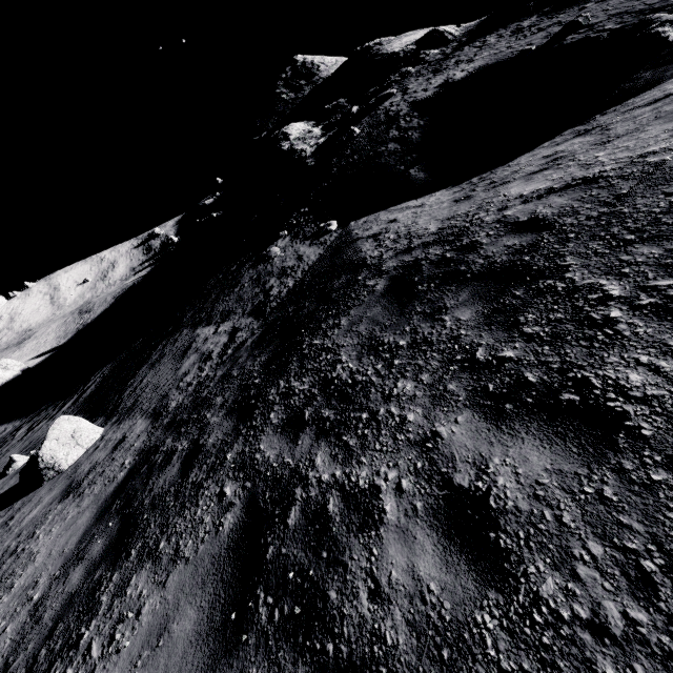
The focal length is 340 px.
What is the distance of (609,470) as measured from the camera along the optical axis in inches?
77.9

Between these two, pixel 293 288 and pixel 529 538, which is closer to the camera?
pixel 529 538

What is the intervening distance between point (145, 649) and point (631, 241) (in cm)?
573

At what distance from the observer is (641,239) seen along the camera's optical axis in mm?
3291

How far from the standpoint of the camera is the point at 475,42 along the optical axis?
858 inches

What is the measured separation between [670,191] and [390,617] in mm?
4838

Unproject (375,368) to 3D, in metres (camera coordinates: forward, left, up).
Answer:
(4.05, -0.47, -0.39)

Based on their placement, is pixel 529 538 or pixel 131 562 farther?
pixel 131 562

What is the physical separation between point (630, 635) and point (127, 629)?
147 inches

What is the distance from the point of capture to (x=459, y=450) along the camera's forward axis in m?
2.61

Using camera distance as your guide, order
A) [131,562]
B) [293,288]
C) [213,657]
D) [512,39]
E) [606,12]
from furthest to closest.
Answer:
[512,39] > [606,12] > [293,288] > [131,562] > [213,657]

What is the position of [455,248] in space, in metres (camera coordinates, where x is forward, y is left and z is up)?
(5.41, -1.92, 1.41)

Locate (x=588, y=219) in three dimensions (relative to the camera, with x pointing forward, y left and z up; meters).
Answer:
(4.03, -3.02, 1.40)

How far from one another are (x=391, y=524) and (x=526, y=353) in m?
1.84

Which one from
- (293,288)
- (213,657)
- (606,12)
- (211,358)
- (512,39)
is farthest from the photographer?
(512,39)

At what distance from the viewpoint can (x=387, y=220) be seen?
10.5 m

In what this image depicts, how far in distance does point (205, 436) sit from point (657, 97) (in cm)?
1079

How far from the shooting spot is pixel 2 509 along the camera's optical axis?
8406 millimetres

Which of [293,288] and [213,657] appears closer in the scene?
[213,657]

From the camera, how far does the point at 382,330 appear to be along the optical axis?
4668 millimetres

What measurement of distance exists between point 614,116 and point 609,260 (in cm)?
664

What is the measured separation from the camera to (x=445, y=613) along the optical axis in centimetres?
189

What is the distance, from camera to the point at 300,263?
12297mm
